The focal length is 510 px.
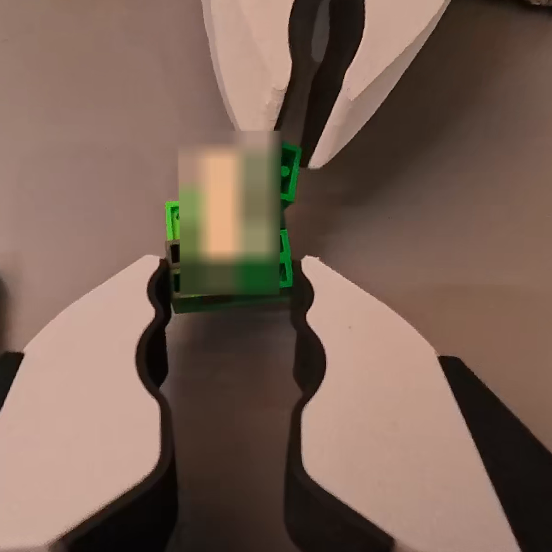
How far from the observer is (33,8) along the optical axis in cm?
21.5

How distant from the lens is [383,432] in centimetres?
8.0

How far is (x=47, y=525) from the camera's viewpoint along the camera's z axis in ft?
0.199

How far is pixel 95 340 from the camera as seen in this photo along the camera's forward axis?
0.093m

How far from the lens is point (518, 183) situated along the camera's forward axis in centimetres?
20.7

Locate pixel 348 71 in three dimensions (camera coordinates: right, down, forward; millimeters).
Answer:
(17, -50, 131)

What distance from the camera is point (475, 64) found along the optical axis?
0.771 feet

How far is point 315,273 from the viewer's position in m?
0.120

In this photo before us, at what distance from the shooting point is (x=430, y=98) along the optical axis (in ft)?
0.730

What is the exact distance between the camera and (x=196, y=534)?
0.438ft
